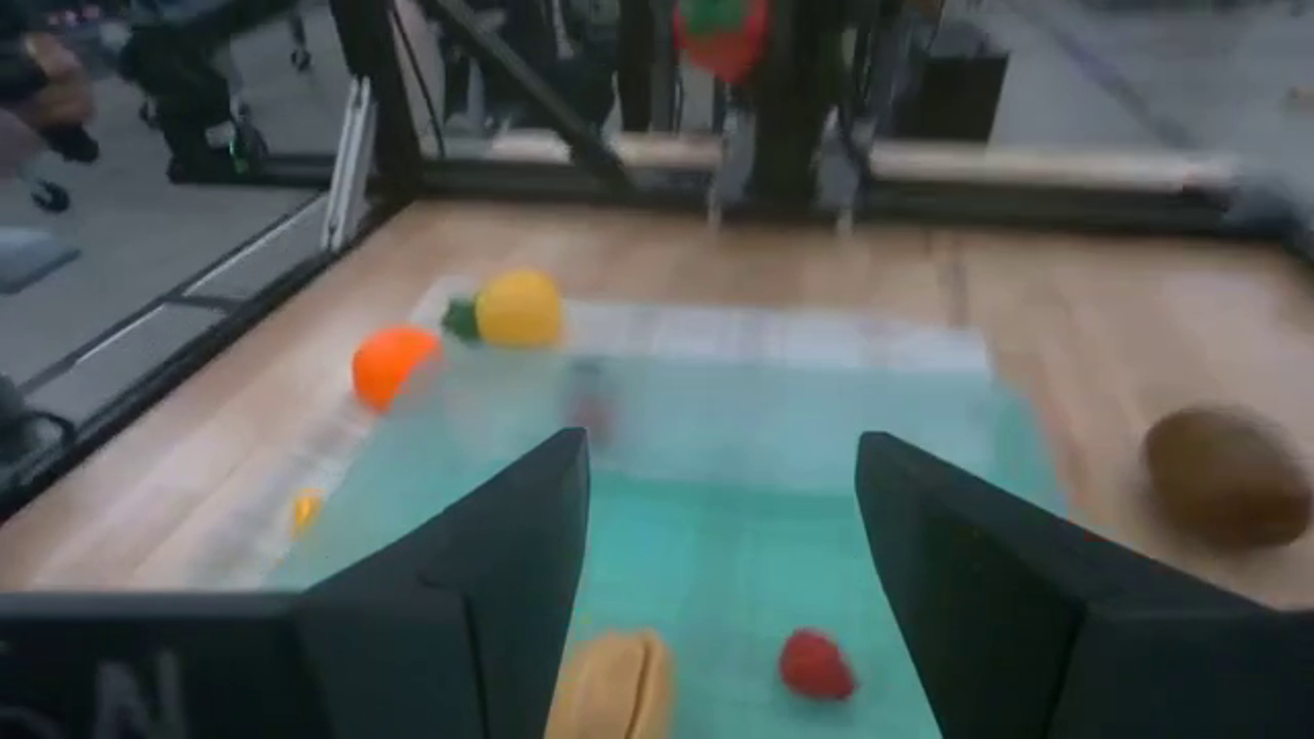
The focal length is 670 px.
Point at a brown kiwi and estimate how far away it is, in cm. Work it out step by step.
Position in the image: (1228, 481)
Edges: (1228, 409), (1228, 547)
Size in pixels = 547 − 409 = 138 px
Physical size ≈ 5.8 cm
Distance from the camera = focal length × physical size ÷ size in pixels = 670 × 5.8 ÷ 138 = 28.2 cm
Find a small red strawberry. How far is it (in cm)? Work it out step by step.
Position in the image: (814, 668)
Edges: (783, 649), (854, 685)
Size in pixels = √((854 − 783)² + (685 − 649)²) = 80 px
Physical size ≈ 2.6 cm
Distance from the camera = focal length × physical size ÷ size in pixels = 670 × 2.6 ÷ 80 = 21.8 cm
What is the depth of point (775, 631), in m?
0.26
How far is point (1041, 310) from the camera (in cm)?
43.7
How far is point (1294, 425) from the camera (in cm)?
34.0
